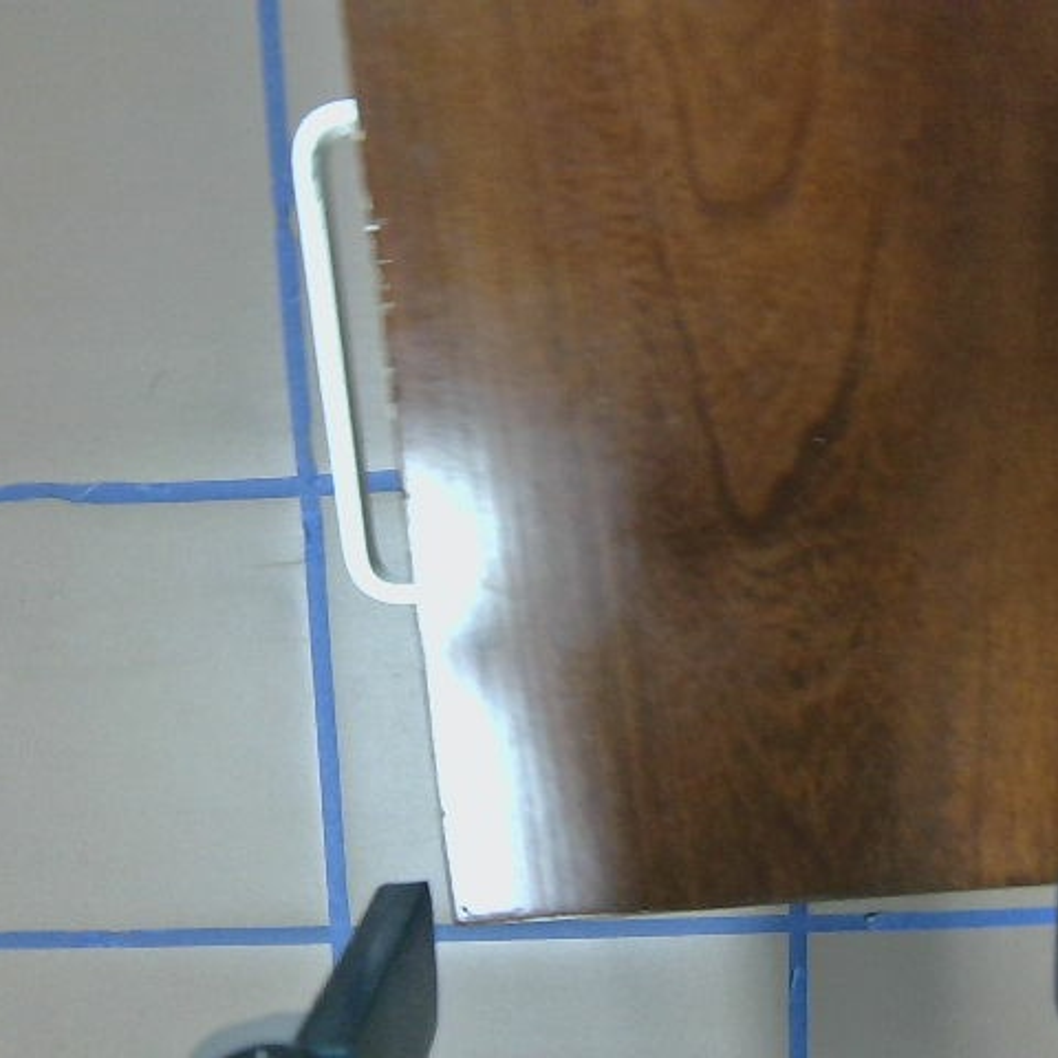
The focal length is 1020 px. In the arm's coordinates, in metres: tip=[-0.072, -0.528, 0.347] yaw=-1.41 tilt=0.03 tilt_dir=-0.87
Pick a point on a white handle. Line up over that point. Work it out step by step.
White handle: pixel (331, 122)
Spot straight below the gripper: (693, 677)
Error right in the image ≈ -0.121 m
Error up in the image ≈ 0.184 m
Image right, in the arm's axes = (cos(yaw), sin(yaw)) = (cos(-1.41), sin(-1.41)) = (0.160, -0.987)
Image up, in the arm's axes = (-sin(yaw), cos(yaw)) = (0.987, 0.160)
Move = error right × image right + error up × image up = -0.121 × (0.160, -0.987) + 0.184 × (0.987, 0.160) = (0.162, 0.149) m
New position = tip + move = (-0.072, -0.528) + (0.162, 0.149) = (0.090, -0.379) m
Distance to move = √(0.162² + 0.149²) = 0.220 m
Lined up to begin with (within 0.02 m)? 0.220 ≥ 0.02, so no
